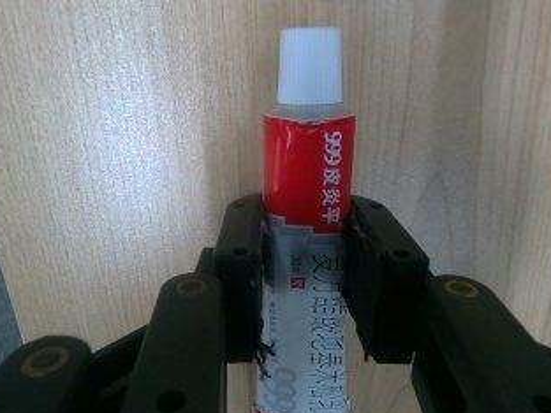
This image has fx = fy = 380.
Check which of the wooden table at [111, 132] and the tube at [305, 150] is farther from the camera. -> wooden table
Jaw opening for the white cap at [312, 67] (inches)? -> 0.4
